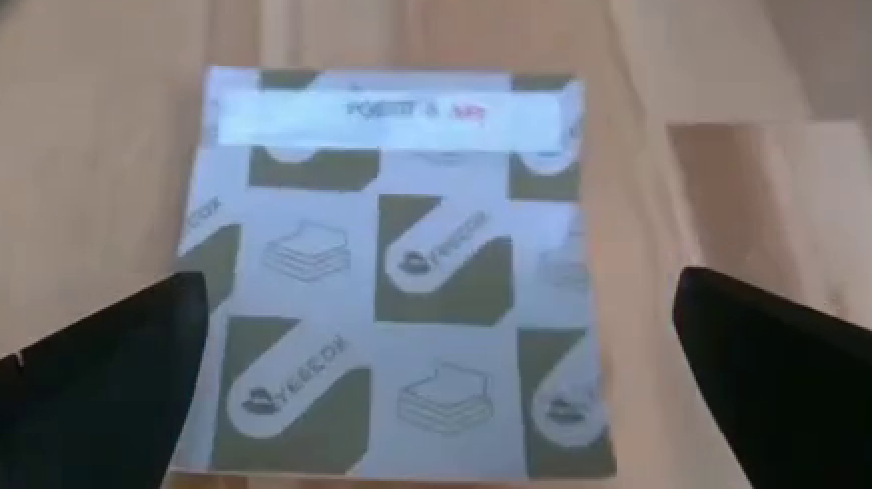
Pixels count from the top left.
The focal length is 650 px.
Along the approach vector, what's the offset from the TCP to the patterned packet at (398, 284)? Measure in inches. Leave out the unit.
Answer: 0.3
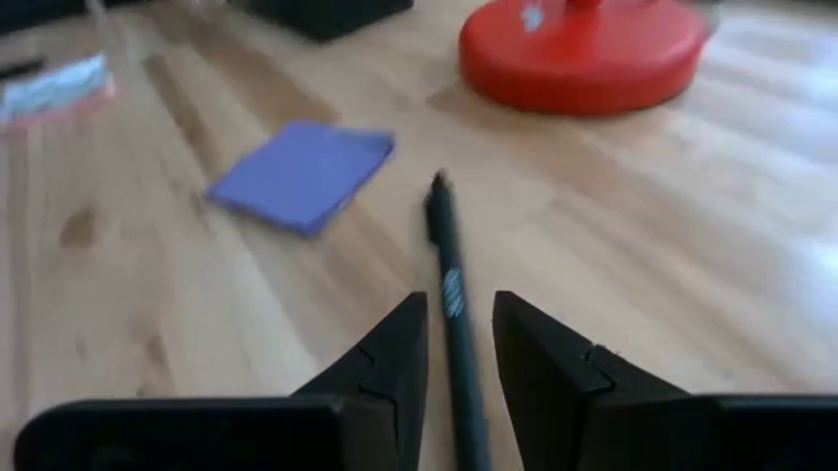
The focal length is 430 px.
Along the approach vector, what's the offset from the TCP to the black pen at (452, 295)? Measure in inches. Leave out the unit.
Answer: 1.6
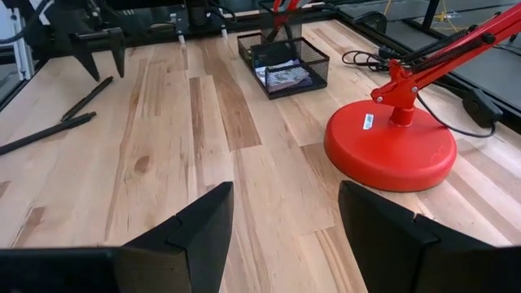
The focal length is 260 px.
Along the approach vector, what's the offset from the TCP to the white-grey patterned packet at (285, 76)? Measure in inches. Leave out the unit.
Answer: 13.5
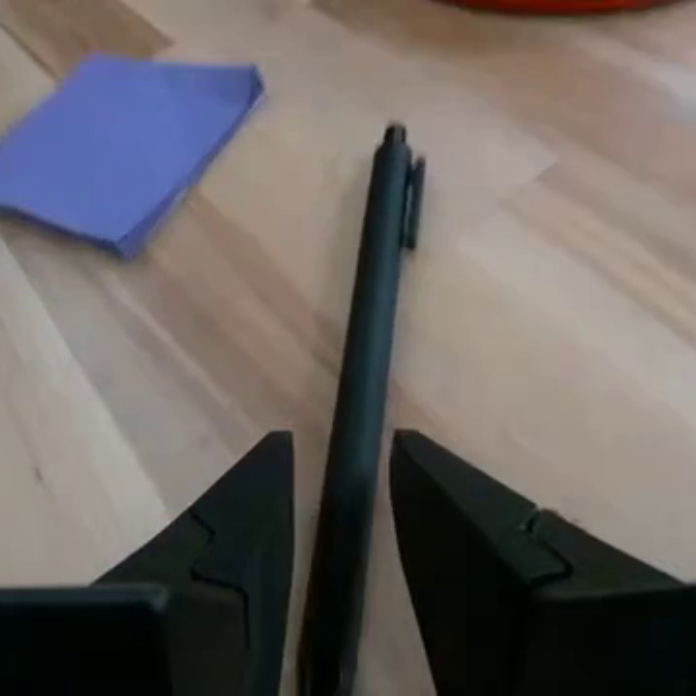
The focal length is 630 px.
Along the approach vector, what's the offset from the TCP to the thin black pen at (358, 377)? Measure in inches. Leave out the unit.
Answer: 0.9
